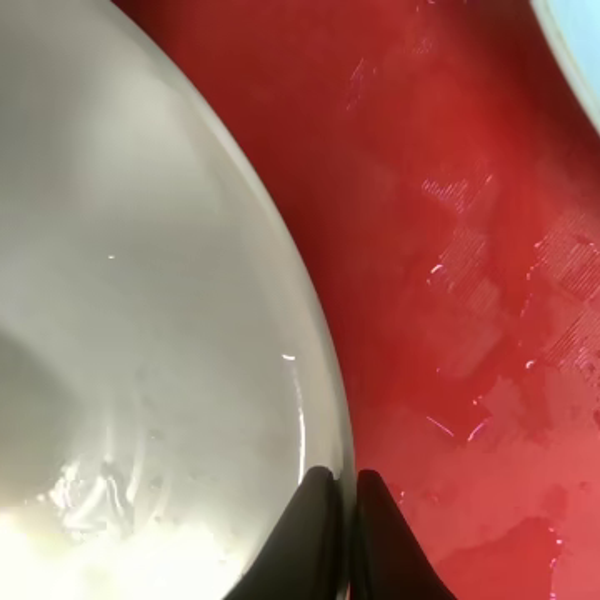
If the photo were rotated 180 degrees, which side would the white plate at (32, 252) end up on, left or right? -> right
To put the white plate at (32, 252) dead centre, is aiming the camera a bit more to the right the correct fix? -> no
